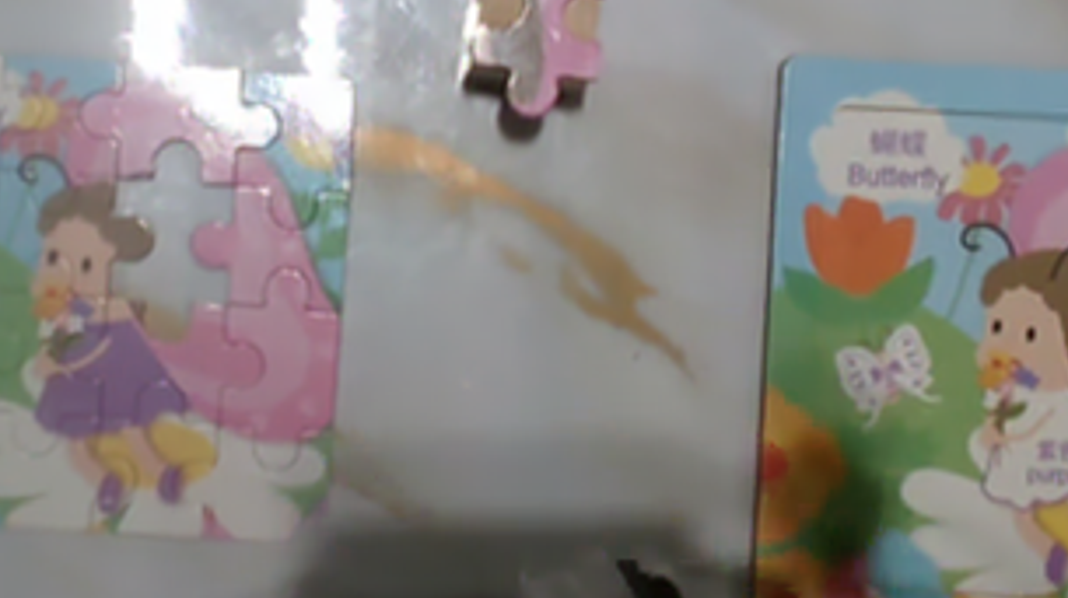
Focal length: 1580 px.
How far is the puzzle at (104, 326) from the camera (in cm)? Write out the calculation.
Real span ≈ 11.9 cm
Edge pixels: (92, 530), (121, 69)
Span in pixels = √((121 − 92)² + (530 − 69)²) = 462 px
Depth = focal length × real span ÷ span in pixels = 1580 × 11.9 ÷ 462 = 40.7 cm
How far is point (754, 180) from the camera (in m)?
0.411
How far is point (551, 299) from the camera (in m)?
0.411
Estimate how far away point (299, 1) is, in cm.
41.0
